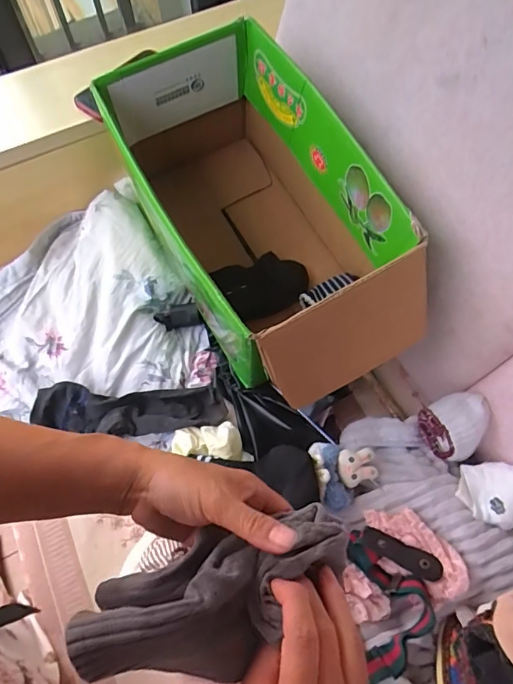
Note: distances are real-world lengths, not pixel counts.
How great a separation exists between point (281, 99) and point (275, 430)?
0.465 metres

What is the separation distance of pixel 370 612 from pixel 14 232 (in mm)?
784

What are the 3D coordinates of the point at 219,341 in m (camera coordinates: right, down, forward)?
(-0.060, -0.001, 0.752)

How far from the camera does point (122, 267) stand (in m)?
0.723

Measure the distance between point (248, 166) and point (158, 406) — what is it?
0.439m

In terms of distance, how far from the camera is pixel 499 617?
41.0 cm

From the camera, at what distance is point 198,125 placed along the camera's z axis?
742 millimetres

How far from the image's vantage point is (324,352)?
544mm

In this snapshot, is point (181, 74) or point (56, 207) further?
point (56, 207)

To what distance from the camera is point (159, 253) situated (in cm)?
77.4

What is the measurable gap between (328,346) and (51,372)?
1.459ft

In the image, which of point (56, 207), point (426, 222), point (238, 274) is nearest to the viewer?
point (426, 222)

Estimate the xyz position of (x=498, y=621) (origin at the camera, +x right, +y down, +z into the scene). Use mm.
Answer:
(209, 242, 408)

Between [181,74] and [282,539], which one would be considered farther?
[181,74]

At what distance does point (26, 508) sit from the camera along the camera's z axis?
0.950 feet

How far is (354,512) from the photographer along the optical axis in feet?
1.949

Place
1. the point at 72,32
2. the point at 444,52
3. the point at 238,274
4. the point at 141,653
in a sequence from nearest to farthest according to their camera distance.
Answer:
the point at 141,653 → the point at 444,52 → the point at 238,274 → the point at 72,32

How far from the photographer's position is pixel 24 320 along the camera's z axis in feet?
2.453

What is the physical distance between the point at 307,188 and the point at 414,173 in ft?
0.818

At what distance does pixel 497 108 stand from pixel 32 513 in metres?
0.553

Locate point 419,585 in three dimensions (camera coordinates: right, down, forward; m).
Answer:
(0.186, 0.278, 0.537)

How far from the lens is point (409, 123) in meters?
0.572

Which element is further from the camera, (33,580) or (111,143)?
(111,143)
